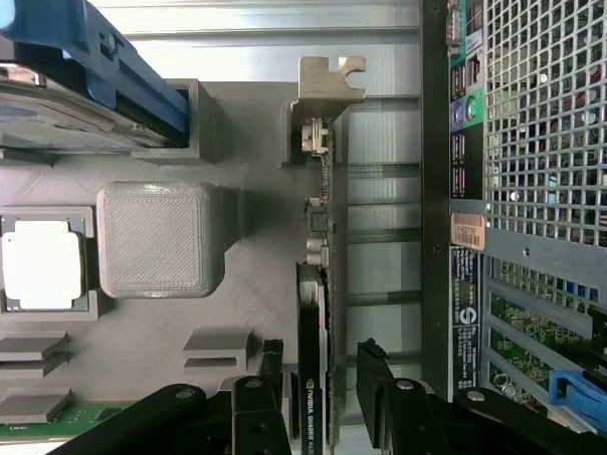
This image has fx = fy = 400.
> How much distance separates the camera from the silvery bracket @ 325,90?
11.3 cm
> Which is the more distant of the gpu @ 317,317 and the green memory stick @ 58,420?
the green memory stick
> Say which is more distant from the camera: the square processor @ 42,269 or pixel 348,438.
pixel 348,438
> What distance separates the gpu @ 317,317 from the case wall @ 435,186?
11.1 cm
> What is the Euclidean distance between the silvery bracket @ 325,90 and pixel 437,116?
13.0 cm
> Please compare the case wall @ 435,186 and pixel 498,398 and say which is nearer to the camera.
pixel 498,398
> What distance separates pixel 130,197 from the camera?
9.4 cm
